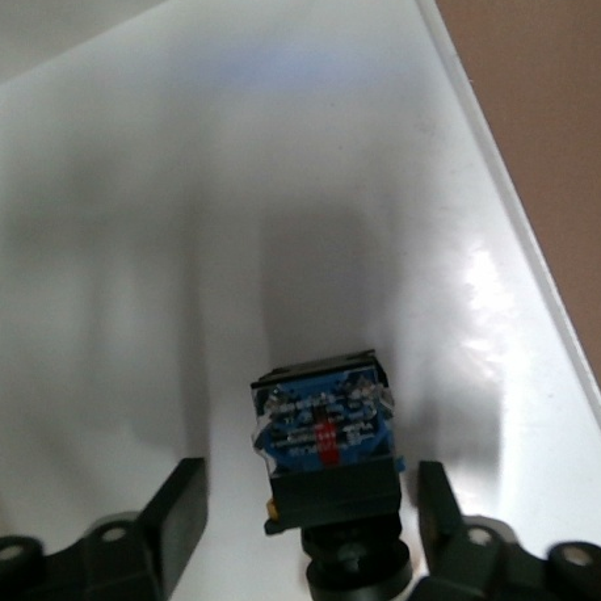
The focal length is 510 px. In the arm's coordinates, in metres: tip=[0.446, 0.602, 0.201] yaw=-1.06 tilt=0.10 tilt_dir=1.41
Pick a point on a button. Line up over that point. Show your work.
Button: pixel (323, 441)
Where the gripper would land: (316, 484)
Offset right in the image ≈ 0.007 m
Offset up in the image ≈ 0.025 m
Image right, in the arm's axes = (cos(yaw), sin(yaw)) = (cos(-1.06), sin(-1.06)) = (0.489, -0.872)
Image up, in the arm's axes = (-sin(yaw), cos(yaw)) = (0.872, 0.489)
Move = offset right × image right + offset up × image up = 0.007 × (0.489, -0.872) + 0.025 × (0.872, 0.489) = (0.025, 0.006) m
Goal = tip + move = (0.446, 0.602) + (0.025, 0.006) = (0.471, 0.608) m
Distance to move = √(0.025² + 0.006²) = 0.026 m
Lined up to begin with (within 0.02 m)? 0.026 ≥ 0.02, so no
